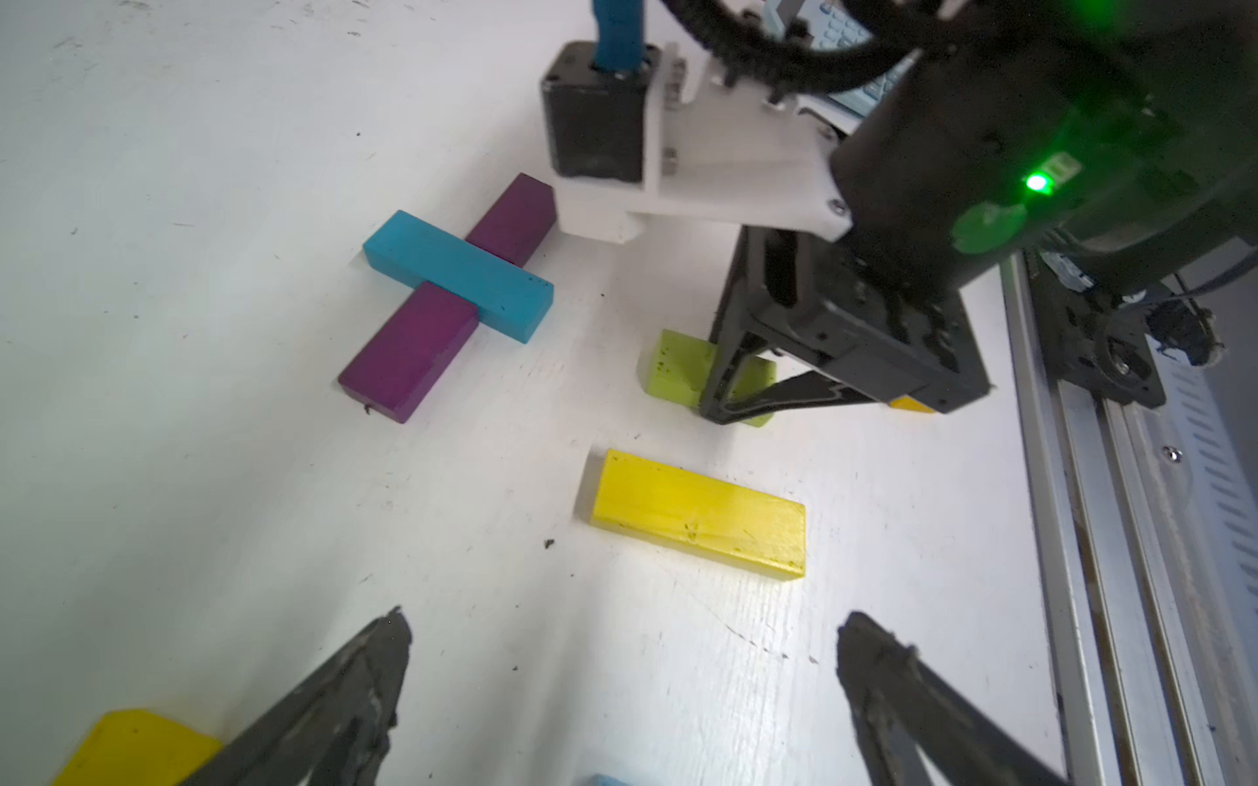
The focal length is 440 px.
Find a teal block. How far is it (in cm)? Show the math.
Pixel: (413, 252)
Endpoints: (375, 233), (543, 316)
Span in the image = √((543 − 375)² + (316 − 233)²) = 187 px
Actual span ≈ 9.3 cm
Distance from the camera = focal length × actual span ÷ span in the image = 440 × 9.3 ÷ 187 = 21.9 cm
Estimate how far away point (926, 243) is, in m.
0.118
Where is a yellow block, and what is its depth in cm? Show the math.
Pixel: (696, 514)
Endpoints: (598, 486), (805, 545)
Span in the image = √((805 − 598)² + (545 − 486)²) = 215 px
Actual span ≈ 9.0 cm
Distance from the camera = focal length × actual span ÷ span in the image = 440 × 9.0 ÷ 215 = 18.4 cm
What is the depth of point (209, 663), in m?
0.145
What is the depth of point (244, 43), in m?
0.290
